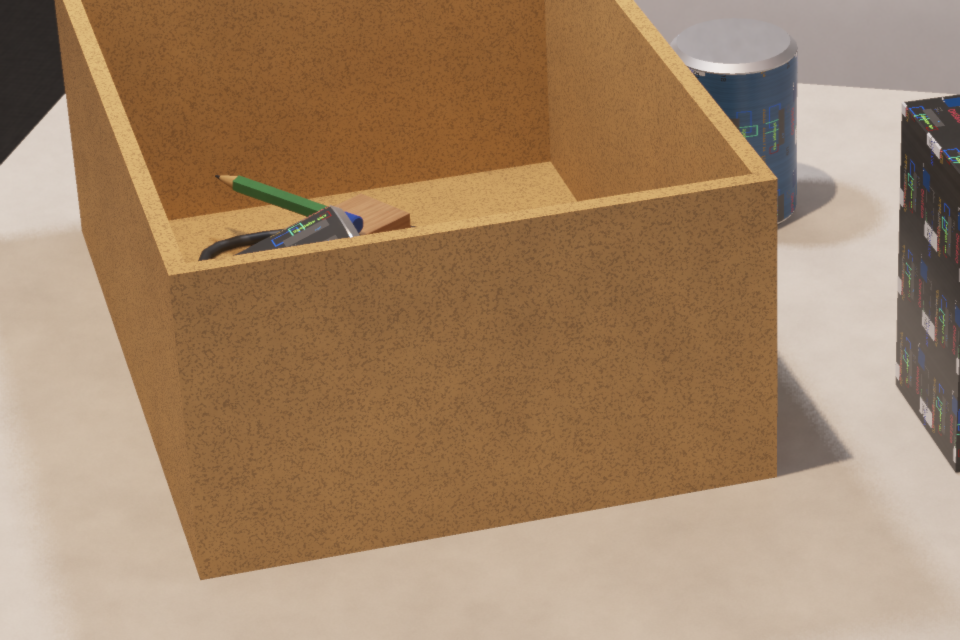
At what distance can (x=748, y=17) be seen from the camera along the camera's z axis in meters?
2.141

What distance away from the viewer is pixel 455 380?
1.531 metres

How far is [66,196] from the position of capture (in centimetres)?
193.0

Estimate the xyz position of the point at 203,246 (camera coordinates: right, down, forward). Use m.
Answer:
(-0.164, -0.043, 1.856)

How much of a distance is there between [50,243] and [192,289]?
42.3 centimetres

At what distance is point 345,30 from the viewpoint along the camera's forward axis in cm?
186.1

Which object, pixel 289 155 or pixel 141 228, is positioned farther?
pixel 289 155

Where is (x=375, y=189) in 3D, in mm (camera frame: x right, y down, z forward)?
(-64, -80, 1913)

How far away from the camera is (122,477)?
5.363 ft

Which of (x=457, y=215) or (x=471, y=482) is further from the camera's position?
(x=457, y=215)

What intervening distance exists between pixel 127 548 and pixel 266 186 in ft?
1.025

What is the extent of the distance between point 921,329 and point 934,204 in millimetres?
80

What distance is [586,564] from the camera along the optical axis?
1543 millimetres

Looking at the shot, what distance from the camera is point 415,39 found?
1.875 metres

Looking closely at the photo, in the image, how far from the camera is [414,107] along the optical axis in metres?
1.896

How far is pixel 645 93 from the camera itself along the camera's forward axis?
169.8 centimetres

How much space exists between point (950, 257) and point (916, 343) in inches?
3.42

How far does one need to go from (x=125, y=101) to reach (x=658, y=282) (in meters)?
0.443

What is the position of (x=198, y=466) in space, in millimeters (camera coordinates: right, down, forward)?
(-136, 71, 1516)

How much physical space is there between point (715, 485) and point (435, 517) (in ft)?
0.482

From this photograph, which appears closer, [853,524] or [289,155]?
[853,524]
